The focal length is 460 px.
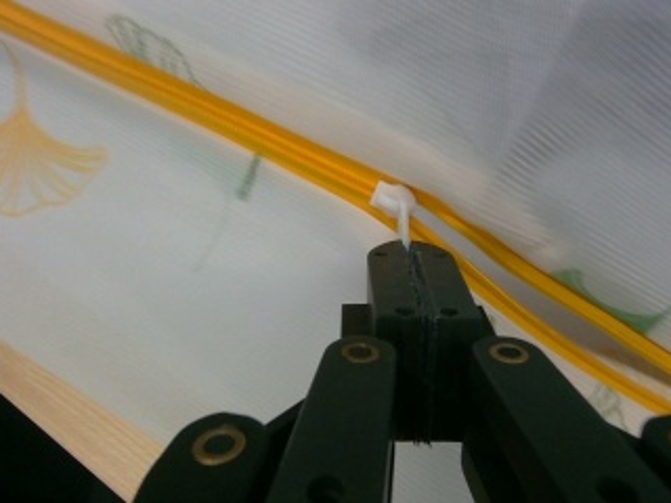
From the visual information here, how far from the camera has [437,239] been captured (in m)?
0.124

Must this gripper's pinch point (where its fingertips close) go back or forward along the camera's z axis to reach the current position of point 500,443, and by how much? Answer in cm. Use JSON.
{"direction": "back", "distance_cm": 5.4}

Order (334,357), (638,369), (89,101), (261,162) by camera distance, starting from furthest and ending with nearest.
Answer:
1. (89,101)
2. (261,162)
3. (638,369)
4. (334,357)

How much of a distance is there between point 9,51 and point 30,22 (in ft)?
0.076

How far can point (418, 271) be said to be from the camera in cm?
9.2

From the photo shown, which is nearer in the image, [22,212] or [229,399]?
[229,399]

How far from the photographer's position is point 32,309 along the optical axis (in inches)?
6.58

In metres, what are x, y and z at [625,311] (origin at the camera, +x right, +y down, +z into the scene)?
(0.070, 0.014, 0.105)

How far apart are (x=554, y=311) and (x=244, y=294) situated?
9.0cm

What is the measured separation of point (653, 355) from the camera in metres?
0.105

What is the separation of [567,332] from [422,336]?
6.0 cm

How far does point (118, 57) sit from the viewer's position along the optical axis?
0.145 meters

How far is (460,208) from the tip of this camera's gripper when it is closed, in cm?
2.8

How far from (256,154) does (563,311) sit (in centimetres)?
9.6

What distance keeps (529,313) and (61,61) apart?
0.546ft

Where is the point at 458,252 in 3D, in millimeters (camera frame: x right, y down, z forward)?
(34, 0, 122)

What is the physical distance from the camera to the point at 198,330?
149mm

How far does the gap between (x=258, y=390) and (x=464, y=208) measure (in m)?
0.083

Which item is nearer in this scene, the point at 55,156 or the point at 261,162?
the point at 261,162

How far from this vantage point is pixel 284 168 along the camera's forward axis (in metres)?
0.133

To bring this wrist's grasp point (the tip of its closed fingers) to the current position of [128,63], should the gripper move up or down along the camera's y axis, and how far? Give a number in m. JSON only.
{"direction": "up", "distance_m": 0.064}

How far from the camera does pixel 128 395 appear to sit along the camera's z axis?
15.9cm

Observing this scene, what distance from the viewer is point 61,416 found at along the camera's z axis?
18.5 cm

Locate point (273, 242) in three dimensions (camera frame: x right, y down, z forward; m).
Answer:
(-0.018, -0.003, 0.139)

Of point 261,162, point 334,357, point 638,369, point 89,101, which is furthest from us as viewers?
point 89,101

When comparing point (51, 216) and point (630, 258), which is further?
point (51, 216)

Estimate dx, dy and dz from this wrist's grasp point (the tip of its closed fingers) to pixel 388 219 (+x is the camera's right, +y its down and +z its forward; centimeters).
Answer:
(-0.2, -1.5, 1.2)
